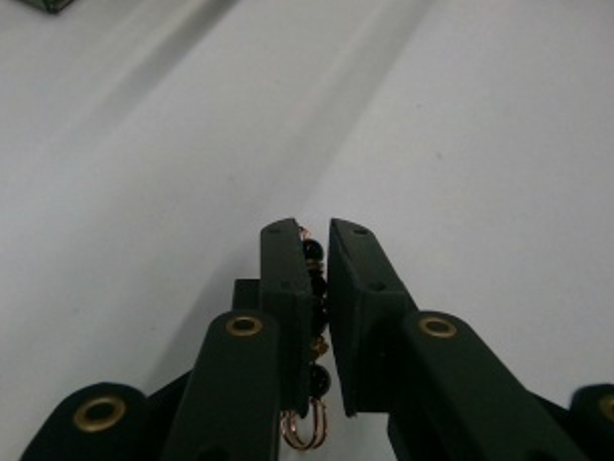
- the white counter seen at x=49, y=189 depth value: 13.2 centimeters
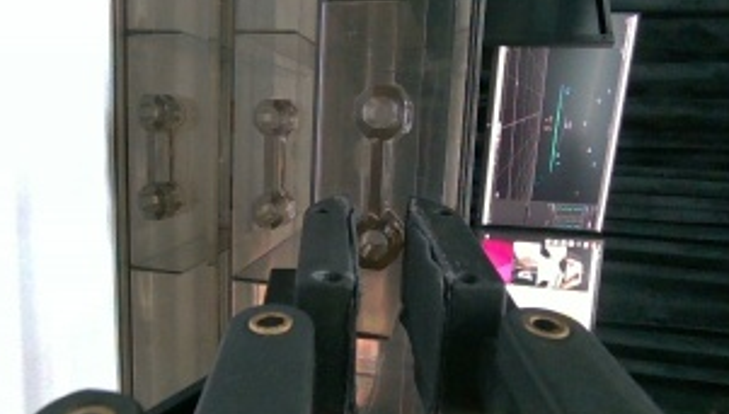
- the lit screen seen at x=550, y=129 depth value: 148.2 centimeters
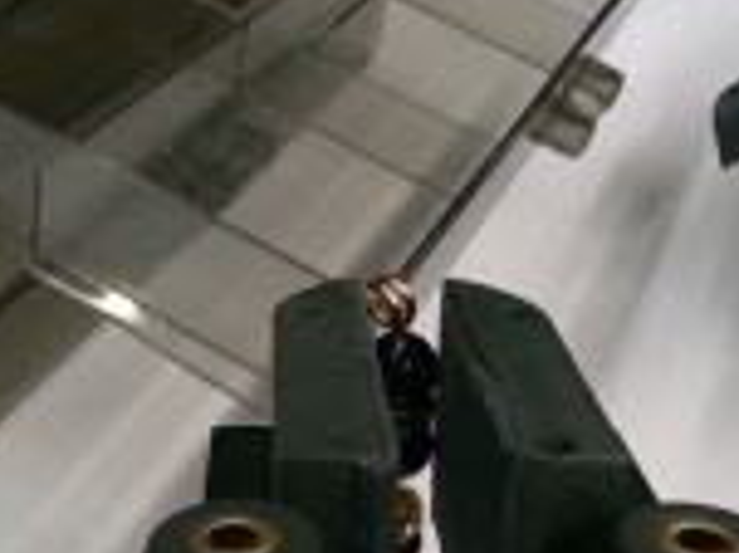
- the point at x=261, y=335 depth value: 17.3 centimeters
